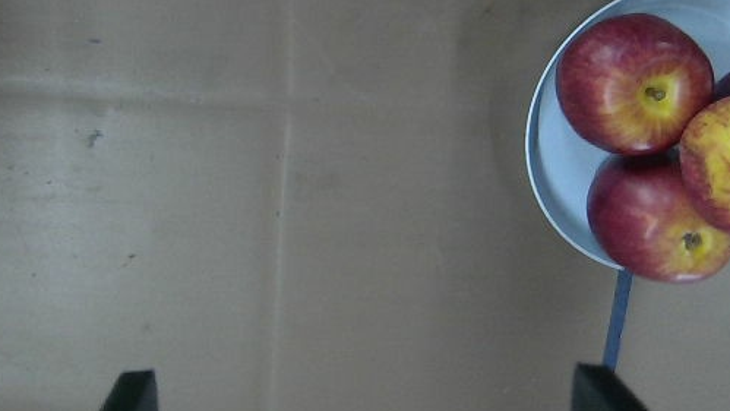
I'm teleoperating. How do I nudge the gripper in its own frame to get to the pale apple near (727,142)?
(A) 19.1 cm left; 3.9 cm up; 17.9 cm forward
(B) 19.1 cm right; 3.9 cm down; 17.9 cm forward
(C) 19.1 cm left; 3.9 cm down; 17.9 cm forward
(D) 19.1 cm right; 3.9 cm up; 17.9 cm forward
D
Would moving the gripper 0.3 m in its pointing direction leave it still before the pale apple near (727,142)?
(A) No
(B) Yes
A
